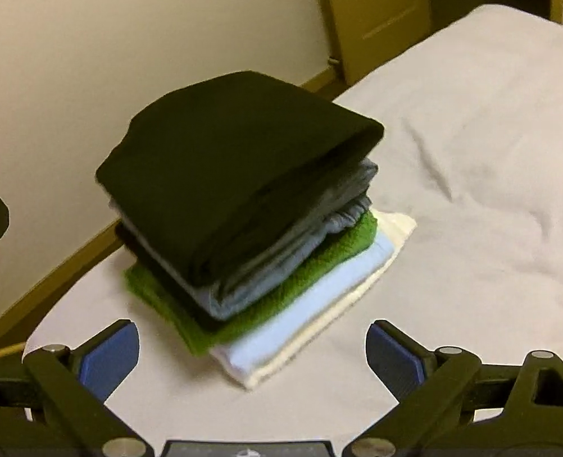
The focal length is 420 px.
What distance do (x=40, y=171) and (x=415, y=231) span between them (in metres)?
1.244

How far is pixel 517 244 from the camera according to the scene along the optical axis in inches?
21.43

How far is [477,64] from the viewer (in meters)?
0.847

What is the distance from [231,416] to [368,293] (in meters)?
0.248

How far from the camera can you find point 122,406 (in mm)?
487

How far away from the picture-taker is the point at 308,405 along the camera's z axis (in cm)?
47.1

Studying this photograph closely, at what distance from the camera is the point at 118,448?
0.055 metres

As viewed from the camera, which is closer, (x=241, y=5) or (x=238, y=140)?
(x=238, y=140)

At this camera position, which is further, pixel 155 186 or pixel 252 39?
pixel 252 39

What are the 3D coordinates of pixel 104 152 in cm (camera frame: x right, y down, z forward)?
(-64.6, -28.4, 143.1)

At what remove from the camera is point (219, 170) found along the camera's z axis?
373mm

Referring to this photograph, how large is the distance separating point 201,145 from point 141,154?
0.083 meters

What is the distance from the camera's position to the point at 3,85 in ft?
3.414

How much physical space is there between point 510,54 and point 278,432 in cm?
96.6

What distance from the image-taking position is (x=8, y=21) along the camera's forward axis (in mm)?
953

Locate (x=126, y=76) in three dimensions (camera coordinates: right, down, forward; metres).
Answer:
(-0.541, -0.544, 1.346)

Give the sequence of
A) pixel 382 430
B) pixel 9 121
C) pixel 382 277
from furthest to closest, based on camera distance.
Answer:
pixel 9 121
pixel 382 277
pixel 382 430

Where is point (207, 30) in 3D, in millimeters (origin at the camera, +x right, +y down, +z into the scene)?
(-277, -770, 1483)

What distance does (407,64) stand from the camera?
89.8cm

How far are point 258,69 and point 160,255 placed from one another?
1573 mm

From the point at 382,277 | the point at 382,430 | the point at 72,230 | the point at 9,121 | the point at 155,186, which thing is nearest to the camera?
the point at 382,430

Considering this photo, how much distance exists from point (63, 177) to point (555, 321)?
1.481 metres
